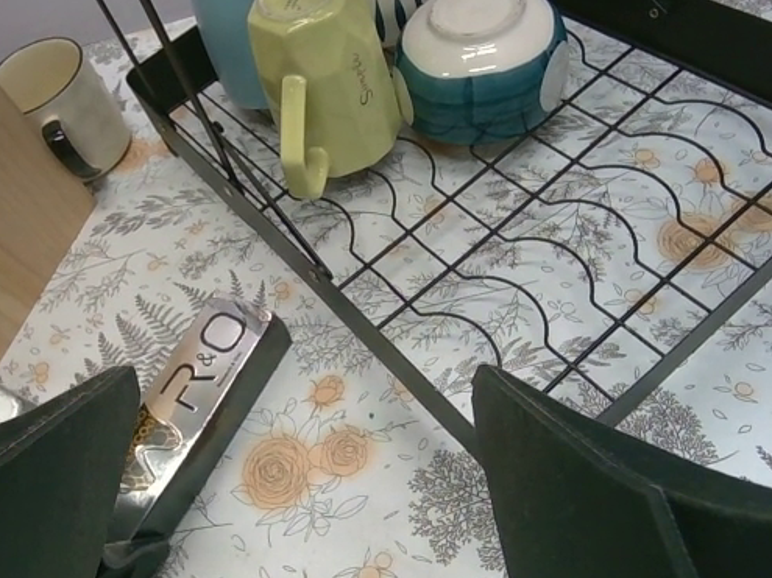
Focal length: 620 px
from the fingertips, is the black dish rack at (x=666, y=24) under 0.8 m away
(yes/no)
yes
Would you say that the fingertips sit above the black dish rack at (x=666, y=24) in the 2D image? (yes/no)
no
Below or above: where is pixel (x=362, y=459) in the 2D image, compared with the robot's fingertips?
below
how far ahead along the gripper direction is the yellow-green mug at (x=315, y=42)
0.248 m
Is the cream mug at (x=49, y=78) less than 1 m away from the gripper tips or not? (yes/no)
yes
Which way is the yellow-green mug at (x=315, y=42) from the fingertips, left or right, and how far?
right 0.005 m
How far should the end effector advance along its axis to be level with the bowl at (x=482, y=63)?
0.262 m
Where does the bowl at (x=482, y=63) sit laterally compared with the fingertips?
right 0.104 m
